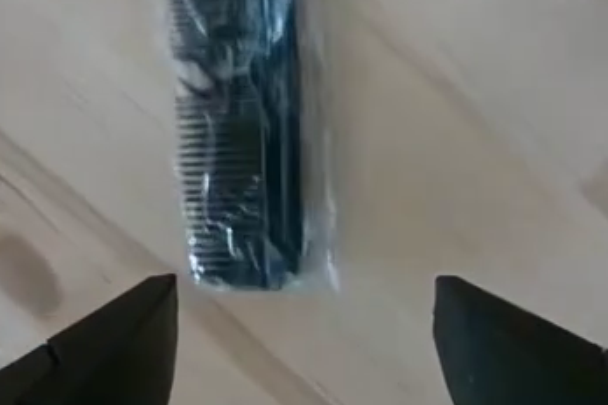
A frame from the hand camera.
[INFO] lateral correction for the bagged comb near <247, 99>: Left
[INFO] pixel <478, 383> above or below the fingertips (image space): Below
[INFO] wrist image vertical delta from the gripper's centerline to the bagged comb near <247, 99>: 3.4 cm up
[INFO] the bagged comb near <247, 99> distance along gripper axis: 4.5 cm
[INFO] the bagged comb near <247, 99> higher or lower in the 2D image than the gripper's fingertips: Higher
